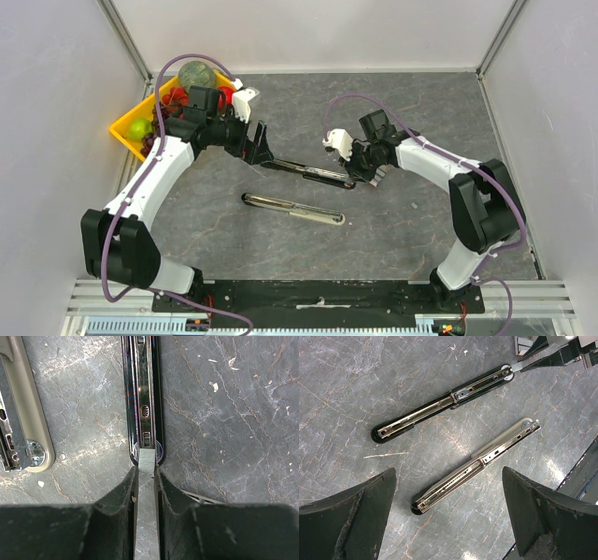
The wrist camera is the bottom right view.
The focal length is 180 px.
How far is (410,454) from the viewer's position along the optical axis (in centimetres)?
30.8

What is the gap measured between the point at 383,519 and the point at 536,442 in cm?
35.7

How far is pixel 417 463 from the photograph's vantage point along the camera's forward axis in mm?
313

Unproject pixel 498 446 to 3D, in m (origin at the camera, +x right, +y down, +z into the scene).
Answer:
(0.085, -0.003, 0.326)

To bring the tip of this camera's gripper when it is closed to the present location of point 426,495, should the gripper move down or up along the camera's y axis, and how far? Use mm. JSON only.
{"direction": "down", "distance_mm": 56}

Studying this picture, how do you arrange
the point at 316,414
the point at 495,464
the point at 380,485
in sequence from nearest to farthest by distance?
the point at 380,485, the point at 316,414, the point at 495,464

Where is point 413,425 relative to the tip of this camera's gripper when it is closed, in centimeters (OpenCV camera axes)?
(-5.7, -5.6, 13.8)

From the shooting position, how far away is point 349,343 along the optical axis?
0.275 m

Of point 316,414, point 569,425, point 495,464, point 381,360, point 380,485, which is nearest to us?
point 380,485

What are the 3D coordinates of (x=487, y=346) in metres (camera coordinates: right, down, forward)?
(0.069, -0.195, 0.346)

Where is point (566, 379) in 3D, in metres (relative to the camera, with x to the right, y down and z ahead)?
(0.260, -0.156, 0.409)

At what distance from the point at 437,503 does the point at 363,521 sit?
0.792 feet

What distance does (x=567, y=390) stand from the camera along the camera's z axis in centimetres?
41.1

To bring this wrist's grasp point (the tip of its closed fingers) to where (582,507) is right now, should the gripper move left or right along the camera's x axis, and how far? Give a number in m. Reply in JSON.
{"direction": "right", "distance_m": 0.052}

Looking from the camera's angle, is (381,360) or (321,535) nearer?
(321,535)

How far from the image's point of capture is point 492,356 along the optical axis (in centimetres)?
34.9

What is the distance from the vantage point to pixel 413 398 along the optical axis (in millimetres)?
307

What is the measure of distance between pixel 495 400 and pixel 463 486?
17.5cm

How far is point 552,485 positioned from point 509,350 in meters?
0.302

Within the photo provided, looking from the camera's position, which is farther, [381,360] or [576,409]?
[576,409]

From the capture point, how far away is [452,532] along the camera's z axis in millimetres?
337

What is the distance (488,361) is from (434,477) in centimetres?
24.0

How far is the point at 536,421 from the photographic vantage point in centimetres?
35.0

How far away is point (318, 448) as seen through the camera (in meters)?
0.267

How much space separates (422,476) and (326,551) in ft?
0.815

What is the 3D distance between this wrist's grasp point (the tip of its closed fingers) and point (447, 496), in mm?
195

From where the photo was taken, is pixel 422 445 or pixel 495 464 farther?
pixel 495 464
